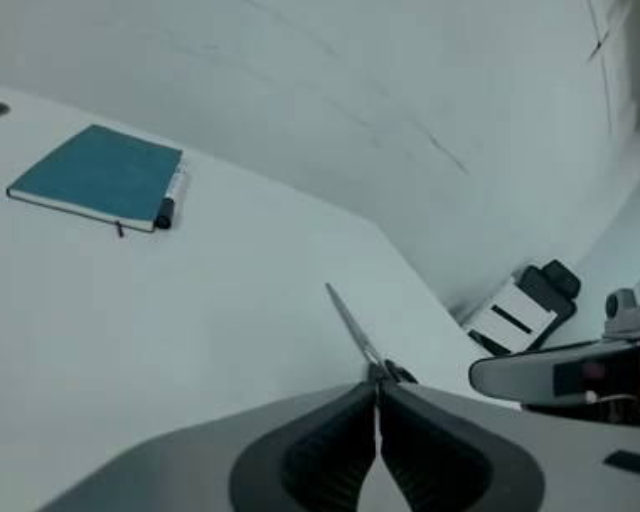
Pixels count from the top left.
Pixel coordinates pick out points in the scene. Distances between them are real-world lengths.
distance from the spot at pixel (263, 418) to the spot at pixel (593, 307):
245.1 cm
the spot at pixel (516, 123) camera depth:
80.6 cm
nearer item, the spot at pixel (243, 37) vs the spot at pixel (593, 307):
the spot at pixel (243, 37)
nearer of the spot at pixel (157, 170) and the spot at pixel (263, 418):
the spot at pixel (263, 418)
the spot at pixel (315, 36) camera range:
51.6 cm
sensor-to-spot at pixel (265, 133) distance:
63.6 cm
